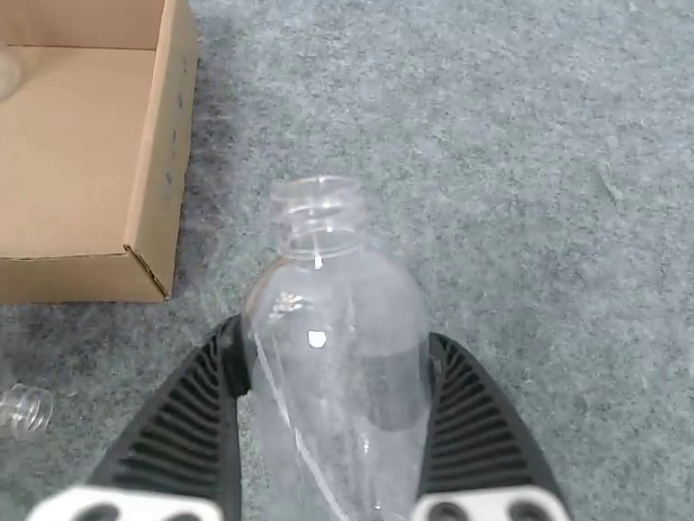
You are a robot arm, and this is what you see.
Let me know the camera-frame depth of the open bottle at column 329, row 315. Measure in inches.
Its depth is about 5.3 inches.
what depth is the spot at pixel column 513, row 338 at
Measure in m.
Around 0.243 meters.
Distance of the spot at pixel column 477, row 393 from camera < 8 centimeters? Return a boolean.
False
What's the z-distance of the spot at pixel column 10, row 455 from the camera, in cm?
Close to 20.9 centimeters.
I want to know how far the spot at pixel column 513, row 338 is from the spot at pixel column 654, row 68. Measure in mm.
Best guess: 219 millimeters.
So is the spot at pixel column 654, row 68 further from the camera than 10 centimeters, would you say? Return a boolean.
True
